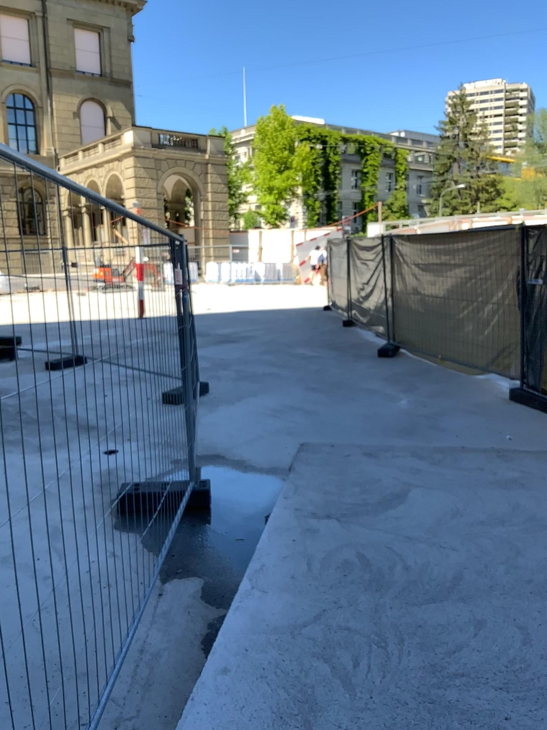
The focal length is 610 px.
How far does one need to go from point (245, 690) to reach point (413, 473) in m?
2.79

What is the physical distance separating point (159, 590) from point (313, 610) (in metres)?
1.00

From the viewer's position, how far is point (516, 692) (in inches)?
88.7

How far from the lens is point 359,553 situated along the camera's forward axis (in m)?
3.41

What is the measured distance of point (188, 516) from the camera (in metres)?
4.33

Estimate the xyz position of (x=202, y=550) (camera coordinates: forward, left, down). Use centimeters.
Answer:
(384, 45, 117)

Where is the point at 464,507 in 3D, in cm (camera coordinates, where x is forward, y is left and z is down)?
(407, -126, 96)

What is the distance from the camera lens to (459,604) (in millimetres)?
2854

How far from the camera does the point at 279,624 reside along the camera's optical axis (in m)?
2.70

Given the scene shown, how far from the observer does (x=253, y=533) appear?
4.03 meters

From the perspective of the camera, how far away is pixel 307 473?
486 centimetres

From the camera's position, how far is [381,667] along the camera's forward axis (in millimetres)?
2395

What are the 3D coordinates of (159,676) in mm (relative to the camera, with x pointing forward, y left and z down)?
(2664, 499, 1357)

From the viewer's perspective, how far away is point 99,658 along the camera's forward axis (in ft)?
8.91
